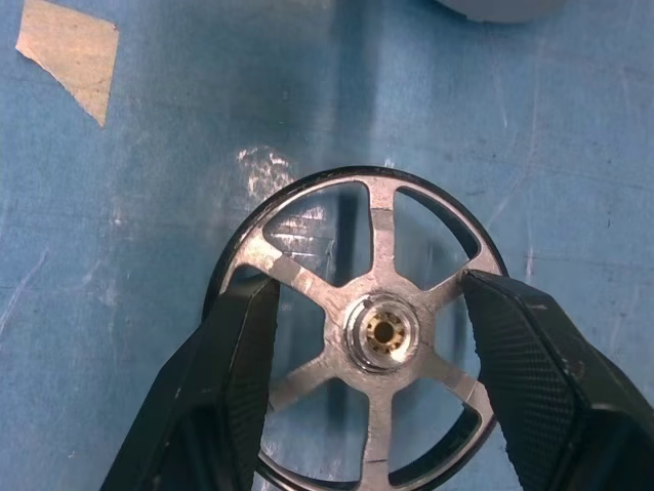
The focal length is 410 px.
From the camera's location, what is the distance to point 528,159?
149mm

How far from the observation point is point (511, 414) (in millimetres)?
78

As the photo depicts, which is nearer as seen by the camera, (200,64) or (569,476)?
(569,476)

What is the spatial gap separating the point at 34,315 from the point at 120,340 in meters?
0.023

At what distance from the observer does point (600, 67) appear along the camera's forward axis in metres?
0.159

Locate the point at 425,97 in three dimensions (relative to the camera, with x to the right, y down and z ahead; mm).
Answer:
(34, -51, 140)

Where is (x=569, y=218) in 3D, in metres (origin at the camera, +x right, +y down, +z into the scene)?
(0.092, -0.010, 0.153)

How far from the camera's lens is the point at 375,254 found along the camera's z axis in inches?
3.96

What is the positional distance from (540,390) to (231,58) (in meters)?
0.118

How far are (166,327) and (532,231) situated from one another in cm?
12.9

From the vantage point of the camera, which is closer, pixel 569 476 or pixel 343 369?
pixel 569 476

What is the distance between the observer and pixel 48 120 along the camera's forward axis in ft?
0.360

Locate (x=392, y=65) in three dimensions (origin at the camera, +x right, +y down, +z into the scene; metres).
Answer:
(0.022, -0.062, 0.138)

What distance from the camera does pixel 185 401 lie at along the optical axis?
0.203 ft

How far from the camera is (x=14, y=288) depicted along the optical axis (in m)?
0.106

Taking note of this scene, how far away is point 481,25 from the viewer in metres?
0.145

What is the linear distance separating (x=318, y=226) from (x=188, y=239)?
0.038 metres

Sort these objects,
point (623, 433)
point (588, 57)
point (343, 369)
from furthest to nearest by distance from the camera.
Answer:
1. point (588, 57)
2. point (343, 369)
3. point (623, 433)

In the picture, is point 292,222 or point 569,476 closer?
point 569,476

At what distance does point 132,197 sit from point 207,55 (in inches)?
1.89

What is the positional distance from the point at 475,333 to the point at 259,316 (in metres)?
0.051

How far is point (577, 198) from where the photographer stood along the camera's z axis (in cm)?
15.4

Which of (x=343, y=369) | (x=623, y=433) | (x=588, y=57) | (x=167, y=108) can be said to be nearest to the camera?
(x=623, y=433)
